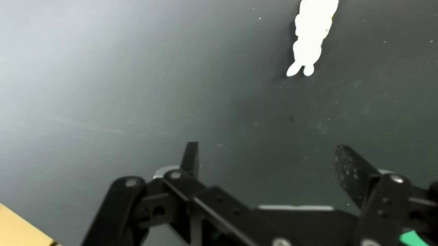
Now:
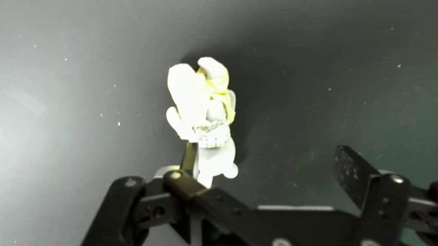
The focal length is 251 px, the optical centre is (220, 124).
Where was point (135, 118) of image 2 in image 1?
[270, 18]
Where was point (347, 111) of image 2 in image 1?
[389, 61]
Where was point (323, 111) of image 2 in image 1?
[375, 55]
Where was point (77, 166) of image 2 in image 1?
[224, 36]
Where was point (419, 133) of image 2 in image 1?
[427, 95]
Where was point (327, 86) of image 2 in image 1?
[384, 39]
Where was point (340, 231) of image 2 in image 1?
on the gripper
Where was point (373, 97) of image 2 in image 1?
[409, 57]
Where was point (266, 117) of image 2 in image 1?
[341, 46]
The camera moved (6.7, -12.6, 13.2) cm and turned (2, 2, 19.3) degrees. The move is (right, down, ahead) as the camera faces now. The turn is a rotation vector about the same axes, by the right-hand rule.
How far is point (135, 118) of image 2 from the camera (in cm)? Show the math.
In image 1: (270, 18)
Lens distortion: small
Without the rotation = (270, 18) rotated by (-2, -2, -19.3) degrees = (225, 20)
Disparity in y = 20 - 118 = -98 px
Pixels from centre = 20 - 124 = -104 px
Depth = (focal length · move down - pixels from centre · move ahead) / disparity = (251 · (-12.6) - (-104) · 13.2) / (-98) = (-3162.6 - (-1372.8)) / (-98) = -1789.8 / (-98) = 18.3 cm
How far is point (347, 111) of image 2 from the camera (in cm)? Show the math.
In image 1: (389, 61)
Lens distortion: small
Without the rotation = (389, 61) rotated by (-2, -2, -19.3) degrees = (347, 22)
Disparity in y = 22 - 111 = -89 px
Pixels from centre = 22 - 124 = -102 px
Depth = (focal length · move down - pixels from centre · move ahead) / disparity = (251 · (-12.6) - (-102) · 13.2) / (-89) = (-3162.6 - (-1346.4)) / (-89) = -1816.2 / (-89) = 20.4 cm
